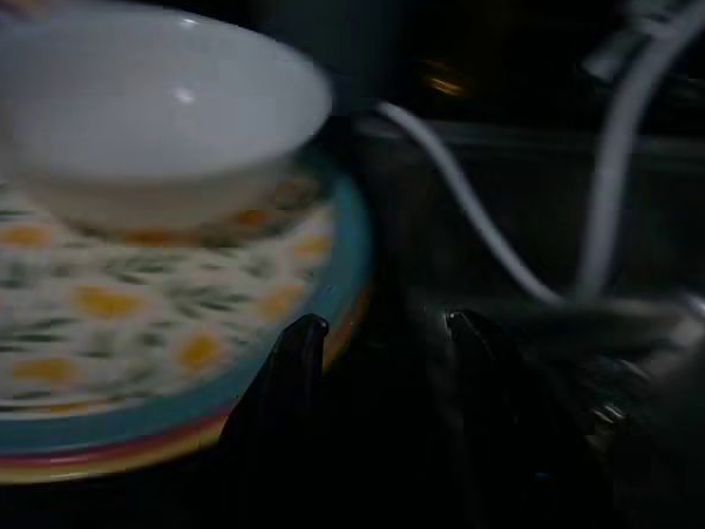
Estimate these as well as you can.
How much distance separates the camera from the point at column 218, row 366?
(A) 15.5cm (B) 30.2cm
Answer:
(A) 15.5cm
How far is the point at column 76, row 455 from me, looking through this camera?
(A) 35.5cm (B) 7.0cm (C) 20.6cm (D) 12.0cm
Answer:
(D) 12.0cm
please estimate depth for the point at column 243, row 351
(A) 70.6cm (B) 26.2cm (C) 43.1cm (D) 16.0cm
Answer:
(D) 16.0cm
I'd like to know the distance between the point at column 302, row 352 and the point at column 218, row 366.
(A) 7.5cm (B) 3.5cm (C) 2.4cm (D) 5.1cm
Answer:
(A) 7.5cm
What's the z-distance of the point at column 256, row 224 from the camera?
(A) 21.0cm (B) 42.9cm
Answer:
(A) 21.0cm
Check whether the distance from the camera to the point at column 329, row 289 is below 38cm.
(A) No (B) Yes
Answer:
(B) Yes
